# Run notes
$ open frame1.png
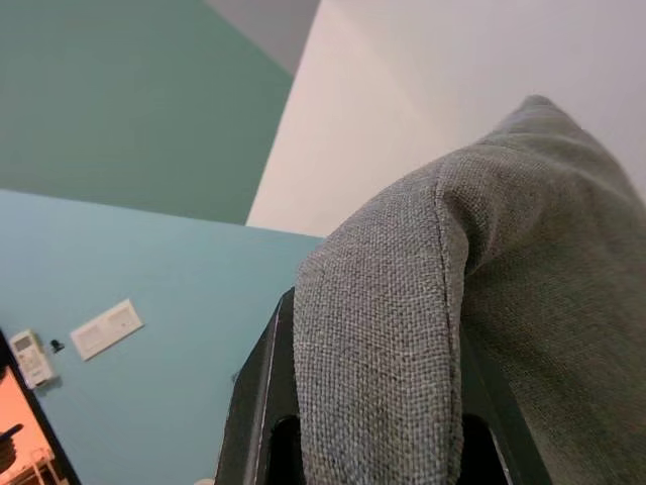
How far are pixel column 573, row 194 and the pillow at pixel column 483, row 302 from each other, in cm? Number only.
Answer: 4.5
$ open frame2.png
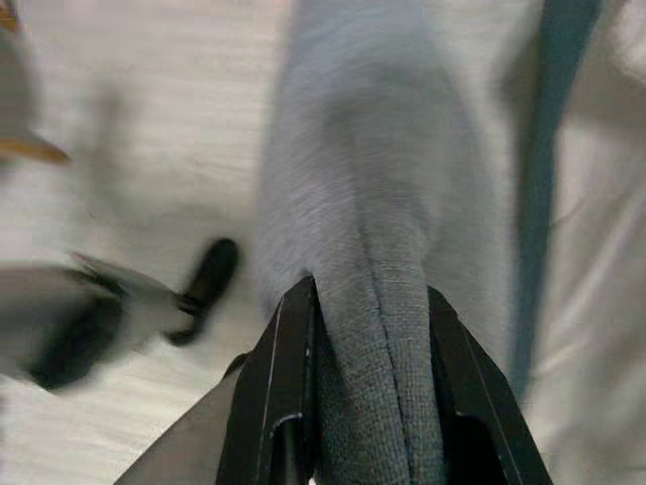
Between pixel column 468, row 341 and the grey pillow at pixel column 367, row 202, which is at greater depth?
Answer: grey pillow at pixel column 367, row 202
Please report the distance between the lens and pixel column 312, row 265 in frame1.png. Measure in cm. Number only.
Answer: 8.0
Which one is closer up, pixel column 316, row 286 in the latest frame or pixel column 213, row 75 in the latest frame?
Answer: pixel column 316, row 286 in the latest frame
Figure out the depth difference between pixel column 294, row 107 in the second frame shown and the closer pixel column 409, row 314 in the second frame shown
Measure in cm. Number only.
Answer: 5.5
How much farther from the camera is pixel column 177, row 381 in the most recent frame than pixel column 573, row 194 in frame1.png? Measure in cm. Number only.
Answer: 55.6
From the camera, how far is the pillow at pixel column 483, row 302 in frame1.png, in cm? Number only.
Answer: 9.7
